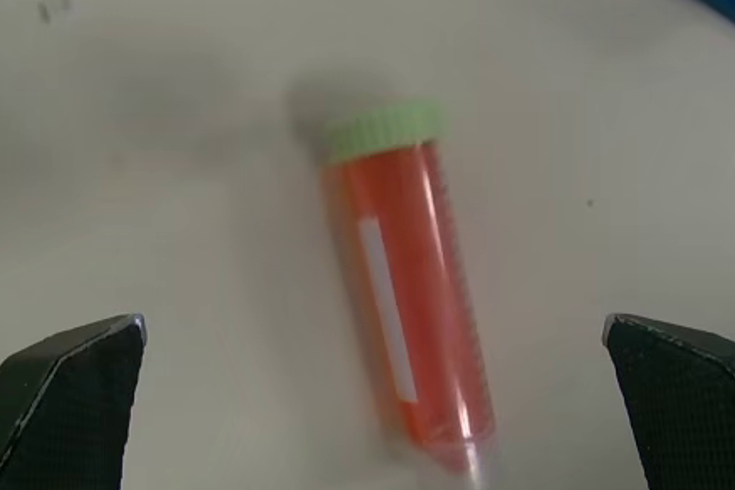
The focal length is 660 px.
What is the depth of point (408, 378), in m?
0.19
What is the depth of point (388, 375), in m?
0.21
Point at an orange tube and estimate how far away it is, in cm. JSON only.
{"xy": [395, 220], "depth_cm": 18.4}
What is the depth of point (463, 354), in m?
0.19
